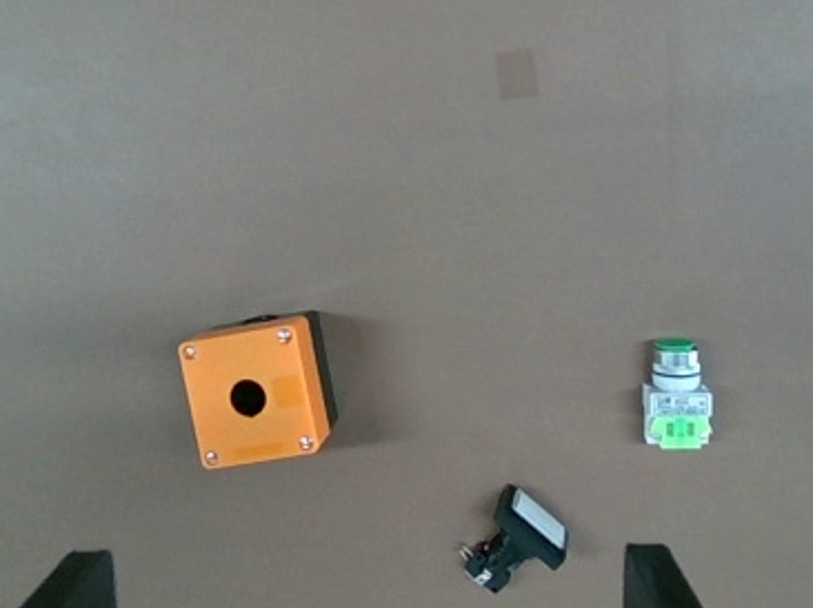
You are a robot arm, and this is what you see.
The fingertips would draw level with the box at pixel 254,389 after a forward move of 344mm.
Centering the tool tip on the switch at pixel 676,389 calls for a sideways translation of 159mm to the right.
The off-center distance of the box at pixel 254,389 from the gripper centerline is 94mm to the left.
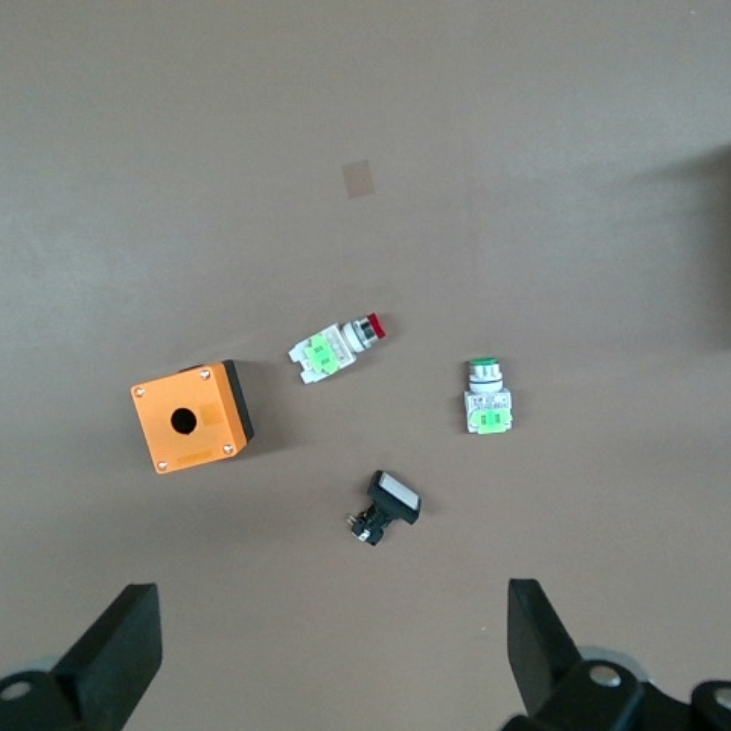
The fingertips would draw level with the orange box at pixel 191,419 after a forward move of 338mm.
Centering the tool tip on the red button at pixel 337,347 calls for a sideways translation of 23mm to the left.
The off-center distance of the orange box at pixel 191,419 from the gripper centerline is 147mm to the left.
